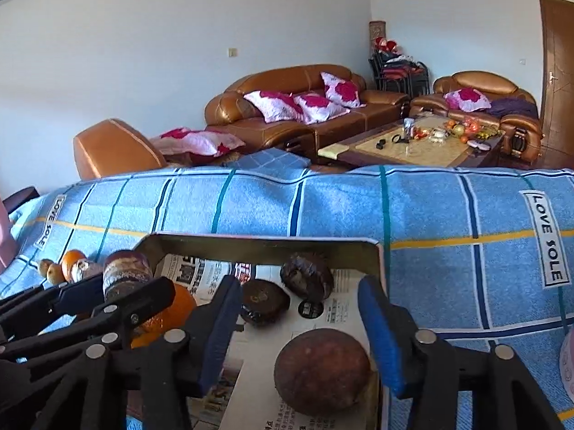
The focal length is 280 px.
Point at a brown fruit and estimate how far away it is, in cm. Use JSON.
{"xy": [323, 369], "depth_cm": 11.3}
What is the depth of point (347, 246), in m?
0.201
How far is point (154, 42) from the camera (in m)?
1.835
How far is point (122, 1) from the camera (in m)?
1.474
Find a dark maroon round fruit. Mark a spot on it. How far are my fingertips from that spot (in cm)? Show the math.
Where the fingertips would meet: pixel (299, 286), depth ≈ 12.9 cm
Dark maroon round fruit: pixel (305, 274), depth ≈ 19.2 cm
Ahead = object depth - fingertip depth = 19.2 - 12.9 = 6.3 cm
Right of the fingertips ≈ 0.5 cm
Down from the fingertips ≈ 0.9 cm
Distance = √(ahead² + right² + down²) = √(6.3² + 0.5² + 0.9²) = 6.4 cm
